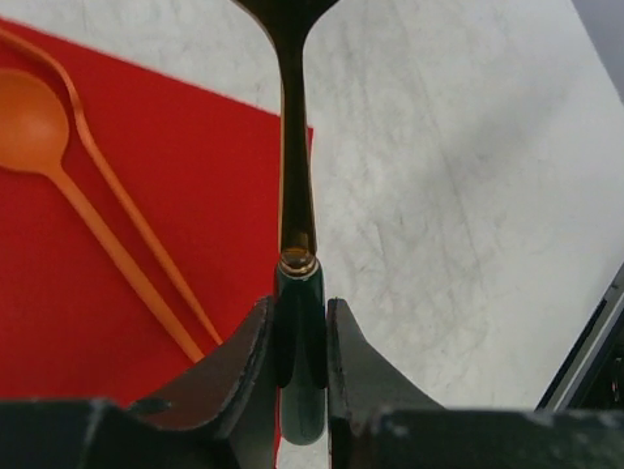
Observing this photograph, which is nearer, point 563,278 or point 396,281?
point 396,281

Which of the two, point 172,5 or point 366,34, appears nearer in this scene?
point 172,5

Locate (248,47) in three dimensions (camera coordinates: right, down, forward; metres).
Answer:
(-0.038, -0.111, 0.310)

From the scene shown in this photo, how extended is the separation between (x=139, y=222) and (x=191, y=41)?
0.112 m

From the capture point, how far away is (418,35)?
1.269 feet

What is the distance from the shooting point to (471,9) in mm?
426

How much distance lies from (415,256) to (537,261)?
0.426 ft

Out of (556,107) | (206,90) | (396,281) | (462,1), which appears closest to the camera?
(206,90)

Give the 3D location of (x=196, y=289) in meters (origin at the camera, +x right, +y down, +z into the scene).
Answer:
(-0.059, 0.028, 0.266)

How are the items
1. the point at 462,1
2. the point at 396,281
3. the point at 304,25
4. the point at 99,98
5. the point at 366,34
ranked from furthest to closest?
the point at 462,1 > the point at 366,34 > the point at 396,281 > the point at 99,98 > the point at 304,25

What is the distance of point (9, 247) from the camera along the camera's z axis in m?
0.227

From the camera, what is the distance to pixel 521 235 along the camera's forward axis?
405mm

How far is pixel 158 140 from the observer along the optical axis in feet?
0.887

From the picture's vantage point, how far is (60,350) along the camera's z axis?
0.230 metres

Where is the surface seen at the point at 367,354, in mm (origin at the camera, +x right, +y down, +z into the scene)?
(11, 23, 99)

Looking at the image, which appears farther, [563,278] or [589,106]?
[589,106]

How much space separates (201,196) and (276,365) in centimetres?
17.7

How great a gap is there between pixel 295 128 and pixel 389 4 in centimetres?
30.4

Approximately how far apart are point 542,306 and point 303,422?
1.052 ft

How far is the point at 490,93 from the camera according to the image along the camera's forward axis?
41.8 cm

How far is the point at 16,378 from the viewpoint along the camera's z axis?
0.220 meters

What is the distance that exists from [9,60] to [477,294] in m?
0.315

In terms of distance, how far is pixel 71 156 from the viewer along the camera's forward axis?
246mm
